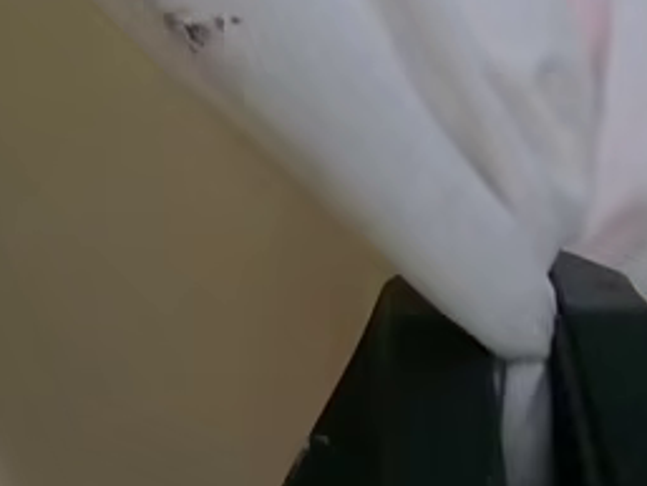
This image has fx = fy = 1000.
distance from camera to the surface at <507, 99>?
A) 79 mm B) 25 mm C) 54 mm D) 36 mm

A

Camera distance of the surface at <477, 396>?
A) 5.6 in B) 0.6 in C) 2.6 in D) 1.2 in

C

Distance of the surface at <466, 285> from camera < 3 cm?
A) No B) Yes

A

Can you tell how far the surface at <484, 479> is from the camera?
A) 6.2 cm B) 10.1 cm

A

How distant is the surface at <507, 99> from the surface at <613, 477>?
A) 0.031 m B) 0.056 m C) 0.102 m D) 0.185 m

A

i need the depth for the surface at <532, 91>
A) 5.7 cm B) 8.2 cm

B

